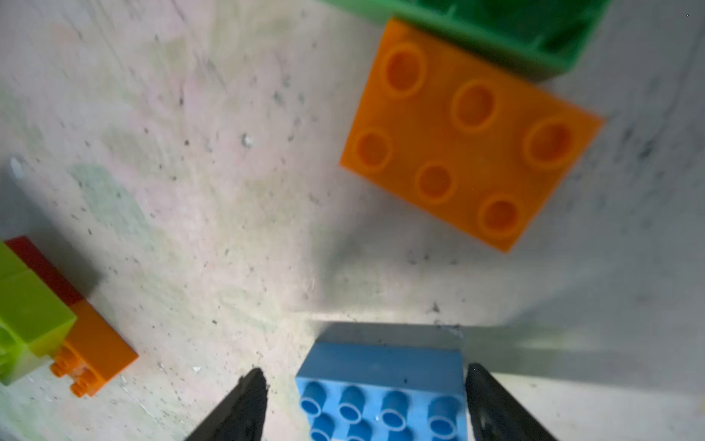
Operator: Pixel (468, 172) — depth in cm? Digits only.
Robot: 5.9
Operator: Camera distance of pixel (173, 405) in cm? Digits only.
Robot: 17.9
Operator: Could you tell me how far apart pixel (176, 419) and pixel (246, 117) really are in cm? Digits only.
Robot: 21.0
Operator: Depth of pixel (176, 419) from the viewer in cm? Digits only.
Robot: 18.4
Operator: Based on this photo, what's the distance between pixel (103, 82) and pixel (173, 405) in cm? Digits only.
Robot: 18.8
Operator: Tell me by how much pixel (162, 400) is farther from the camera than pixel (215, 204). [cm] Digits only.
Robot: 7.1
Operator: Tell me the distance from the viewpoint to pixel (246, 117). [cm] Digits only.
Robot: 9.4
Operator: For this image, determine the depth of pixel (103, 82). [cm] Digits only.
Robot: 10.9
